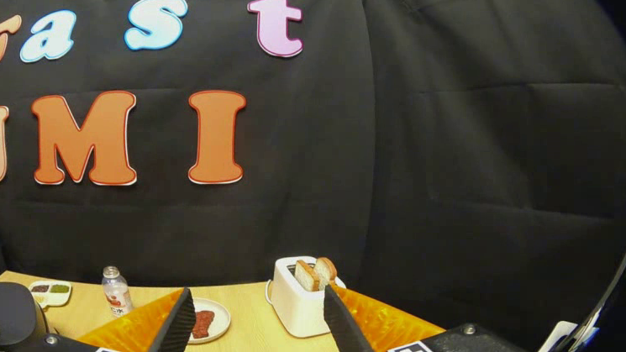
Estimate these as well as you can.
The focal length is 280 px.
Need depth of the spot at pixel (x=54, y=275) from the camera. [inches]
21.1

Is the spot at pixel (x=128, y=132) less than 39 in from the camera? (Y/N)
Y

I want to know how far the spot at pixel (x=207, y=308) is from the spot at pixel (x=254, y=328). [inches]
5.9

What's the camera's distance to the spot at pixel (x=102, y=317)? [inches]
17.8

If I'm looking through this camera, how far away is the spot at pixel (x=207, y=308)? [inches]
23.3

